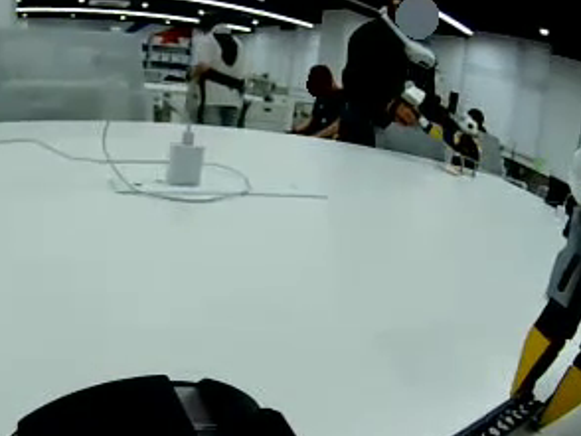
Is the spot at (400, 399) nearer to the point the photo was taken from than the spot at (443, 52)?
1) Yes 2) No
1) Yes
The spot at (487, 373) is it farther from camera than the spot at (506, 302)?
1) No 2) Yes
1) No
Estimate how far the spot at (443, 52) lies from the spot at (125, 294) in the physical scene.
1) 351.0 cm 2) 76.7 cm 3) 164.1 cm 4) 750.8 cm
4) 750.8 cm
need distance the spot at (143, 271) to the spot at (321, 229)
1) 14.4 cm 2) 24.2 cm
2) 24.2 cm
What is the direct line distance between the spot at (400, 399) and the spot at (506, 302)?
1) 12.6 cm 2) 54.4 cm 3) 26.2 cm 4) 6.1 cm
3) 26.2 cm
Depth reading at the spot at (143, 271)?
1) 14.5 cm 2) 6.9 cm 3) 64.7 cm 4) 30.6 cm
4) 30.6 cm
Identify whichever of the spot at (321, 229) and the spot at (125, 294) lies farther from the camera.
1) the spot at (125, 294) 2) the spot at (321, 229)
2) the spot at (321, 229)
